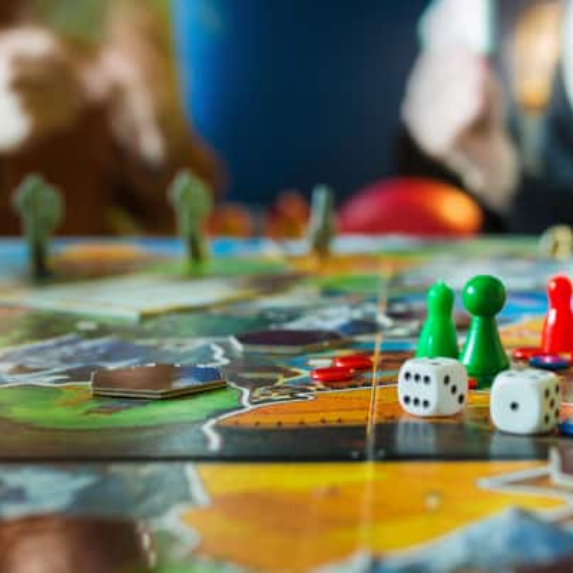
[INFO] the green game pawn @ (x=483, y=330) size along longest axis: 2.7cm
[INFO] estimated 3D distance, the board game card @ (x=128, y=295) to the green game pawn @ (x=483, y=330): 19.7cm
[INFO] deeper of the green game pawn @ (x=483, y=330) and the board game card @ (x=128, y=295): the board game card
